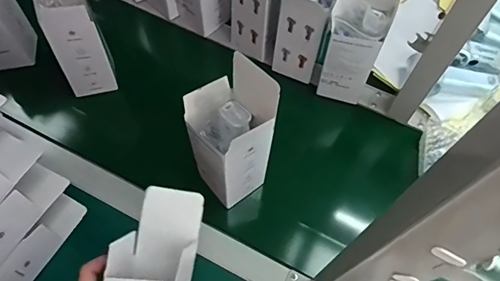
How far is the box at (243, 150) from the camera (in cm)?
53.3
